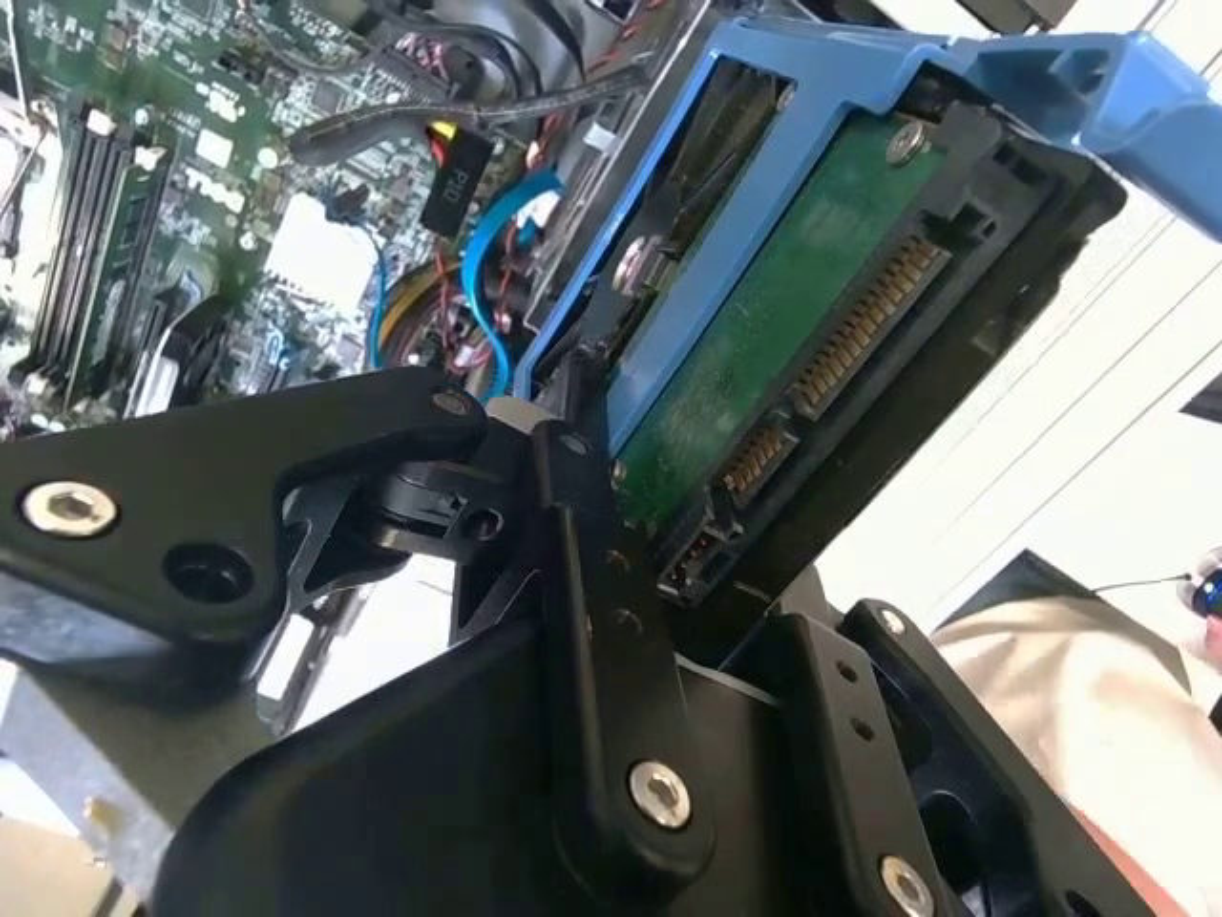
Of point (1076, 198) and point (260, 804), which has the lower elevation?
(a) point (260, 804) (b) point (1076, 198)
b

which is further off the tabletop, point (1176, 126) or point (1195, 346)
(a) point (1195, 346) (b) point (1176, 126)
b

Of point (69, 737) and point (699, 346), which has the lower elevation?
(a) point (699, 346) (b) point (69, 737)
a

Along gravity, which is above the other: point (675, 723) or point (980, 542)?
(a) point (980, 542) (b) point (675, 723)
b

